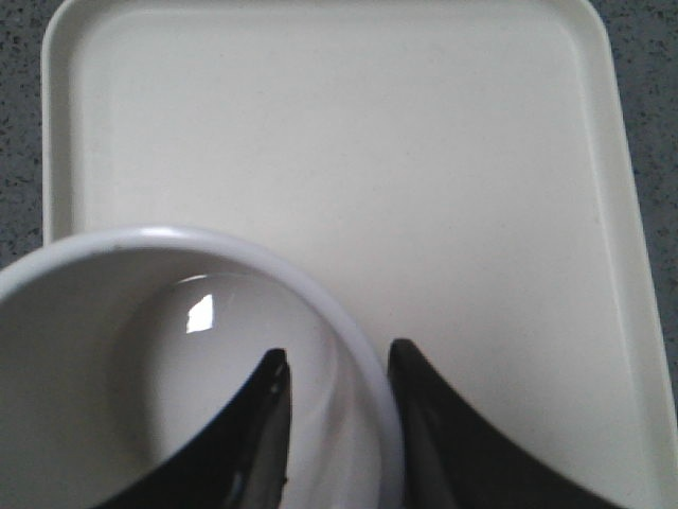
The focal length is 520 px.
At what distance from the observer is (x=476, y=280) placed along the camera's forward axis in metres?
0.20

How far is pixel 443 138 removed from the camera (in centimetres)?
21.2

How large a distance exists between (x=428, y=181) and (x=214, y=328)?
100 mm

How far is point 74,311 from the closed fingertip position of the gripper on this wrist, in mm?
66

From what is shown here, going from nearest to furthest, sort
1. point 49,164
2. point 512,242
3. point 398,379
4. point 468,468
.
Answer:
point 468,468 < point 398,379 < point 49,164 < point 512,242

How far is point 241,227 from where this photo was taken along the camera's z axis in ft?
0.64

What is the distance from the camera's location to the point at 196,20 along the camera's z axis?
206mm

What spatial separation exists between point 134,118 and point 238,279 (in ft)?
0.24

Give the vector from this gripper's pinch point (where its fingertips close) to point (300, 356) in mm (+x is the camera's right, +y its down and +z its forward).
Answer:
(-15, 7, 60)

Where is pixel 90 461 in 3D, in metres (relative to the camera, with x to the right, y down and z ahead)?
(-0.064, 0.058, 0.139)

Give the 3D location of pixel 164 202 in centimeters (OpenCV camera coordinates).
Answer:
(-6.3, -1.5, 19.4)

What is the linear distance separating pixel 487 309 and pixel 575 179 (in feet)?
0.22

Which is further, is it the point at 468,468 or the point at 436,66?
the point at 436,66

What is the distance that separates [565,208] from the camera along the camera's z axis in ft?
0.70

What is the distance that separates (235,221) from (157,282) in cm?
4.7

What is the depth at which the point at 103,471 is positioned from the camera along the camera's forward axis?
0.466 ft

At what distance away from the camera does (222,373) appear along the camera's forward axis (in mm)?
175

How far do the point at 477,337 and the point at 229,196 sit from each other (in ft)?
0.36

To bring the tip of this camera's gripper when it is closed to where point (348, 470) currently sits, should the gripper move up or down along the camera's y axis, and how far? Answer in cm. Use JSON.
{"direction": "down", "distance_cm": 2.3}

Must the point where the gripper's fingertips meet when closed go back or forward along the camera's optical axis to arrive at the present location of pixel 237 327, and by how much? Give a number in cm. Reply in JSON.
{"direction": "forward", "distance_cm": 6.0}

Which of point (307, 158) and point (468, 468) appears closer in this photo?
point (468, 468)

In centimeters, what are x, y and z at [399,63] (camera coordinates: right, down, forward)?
(2.6, -7.3, 21.5)

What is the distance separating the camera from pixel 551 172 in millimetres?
216

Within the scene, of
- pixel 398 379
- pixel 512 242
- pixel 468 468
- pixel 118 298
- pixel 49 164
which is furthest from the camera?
pixel 512 242

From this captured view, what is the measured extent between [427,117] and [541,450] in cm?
13.6

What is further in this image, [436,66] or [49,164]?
[436,66]

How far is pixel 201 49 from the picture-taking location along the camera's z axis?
8.04 inches
